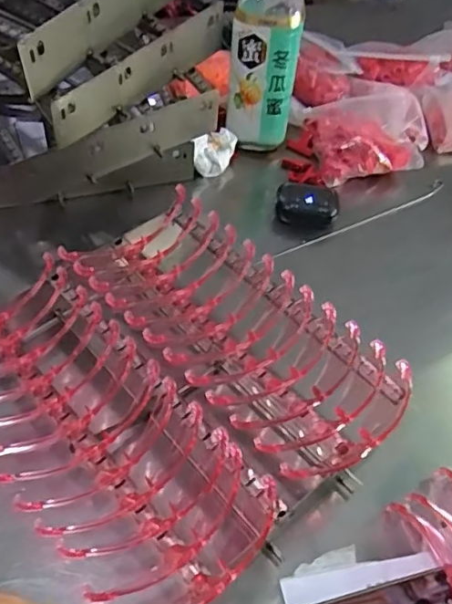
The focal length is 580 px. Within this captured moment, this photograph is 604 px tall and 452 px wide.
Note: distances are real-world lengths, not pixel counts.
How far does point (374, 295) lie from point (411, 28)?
663 millimetres

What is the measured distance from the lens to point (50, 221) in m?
0.71

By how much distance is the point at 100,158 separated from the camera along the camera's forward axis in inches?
24.57

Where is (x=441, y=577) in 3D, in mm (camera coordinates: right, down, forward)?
(163, 209, 439)

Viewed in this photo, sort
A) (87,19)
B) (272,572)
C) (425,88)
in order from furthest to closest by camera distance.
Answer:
(425,88) > (87,19) > (272,572)

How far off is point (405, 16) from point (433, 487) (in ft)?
2.83

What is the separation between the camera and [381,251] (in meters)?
0.68

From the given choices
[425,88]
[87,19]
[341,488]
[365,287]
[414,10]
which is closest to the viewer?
[341,488]

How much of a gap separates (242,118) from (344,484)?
1.523 feet

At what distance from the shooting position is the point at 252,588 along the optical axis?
438mm

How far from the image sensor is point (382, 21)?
3.456 feet

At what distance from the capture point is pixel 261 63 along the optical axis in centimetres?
68.9

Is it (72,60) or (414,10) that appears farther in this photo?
(414,10)

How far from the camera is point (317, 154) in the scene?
779mm

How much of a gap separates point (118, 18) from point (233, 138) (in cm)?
21.9

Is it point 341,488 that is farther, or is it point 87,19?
point 87,19

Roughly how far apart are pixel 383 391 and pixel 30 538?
32.2 centimetres

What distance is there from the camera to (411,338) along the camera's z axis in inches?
24.13

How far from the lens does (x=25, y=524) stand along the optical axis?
47.5cm

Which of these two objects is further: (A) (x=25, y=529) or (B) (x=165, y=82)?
(B) (x=165, y=82)

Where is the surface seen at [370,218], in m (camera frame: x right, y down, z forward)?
(0.174, -0.100, 0.715)

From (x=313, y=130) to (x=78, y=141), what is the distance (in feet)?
1.11

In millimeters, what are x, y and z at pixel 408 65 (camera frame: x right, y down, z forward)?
(252, -327, 831)
